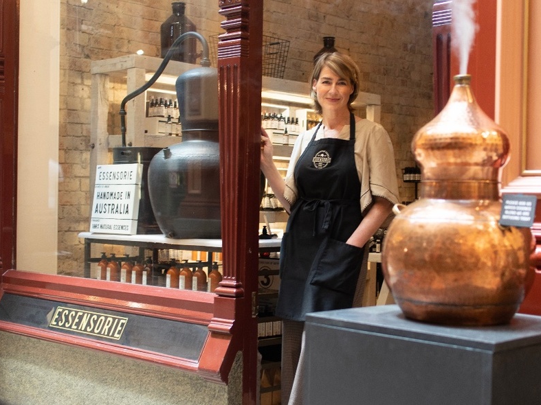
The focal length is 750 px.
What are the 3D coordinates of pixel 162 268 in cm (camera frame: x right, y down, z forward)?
(-44, 27, 310)

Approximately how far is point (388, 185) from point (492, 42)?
0.87 m

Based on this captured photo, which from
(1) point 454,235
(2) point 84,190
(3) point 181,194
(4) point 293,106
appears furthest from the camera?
(4) point 293,106

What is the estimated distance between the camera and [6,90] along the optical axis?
3.91 metres

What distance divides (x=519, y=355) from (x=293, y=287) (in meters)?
1.45

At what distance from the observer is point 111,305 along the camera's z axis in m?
3.19

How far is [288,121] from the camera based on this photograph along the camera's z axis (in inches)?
213

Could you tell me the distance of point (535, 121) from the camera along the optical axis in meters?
1.62

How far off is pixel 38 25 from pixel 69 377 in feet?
6.07

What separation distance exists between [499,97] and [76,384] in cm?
239

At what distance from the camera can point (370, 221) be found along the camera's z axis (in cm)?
249

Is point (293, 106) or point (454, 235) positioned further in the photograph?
point (293, 106)

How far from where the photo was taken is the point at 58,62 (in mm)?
3925

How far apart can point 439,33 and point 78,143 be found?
2.23 meters

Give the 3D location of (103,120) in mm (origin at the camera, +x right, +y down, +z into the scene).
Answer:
(-789, -388, 3557)

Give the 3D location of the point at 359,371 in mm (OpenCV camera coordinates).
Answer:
(148, 280, 1245)

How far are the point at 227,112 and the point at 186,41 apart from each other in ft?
1.98

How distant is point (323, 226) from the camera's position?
98.6 inches

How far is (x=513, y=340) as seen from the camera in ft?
3.66

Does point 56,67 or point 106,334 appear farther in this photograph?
point 56,67

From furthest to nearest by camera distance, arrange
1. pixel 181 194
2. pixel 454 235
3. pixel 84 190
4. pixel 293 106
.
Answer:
1. pixel 293 106
2. pixel 84 190
3. pixel 181 194
4. pixel 454 235

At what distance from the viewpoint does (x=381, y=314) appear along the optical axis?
1.34 meters

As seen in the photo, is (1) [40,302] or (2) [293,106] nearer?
(1) [40,302]
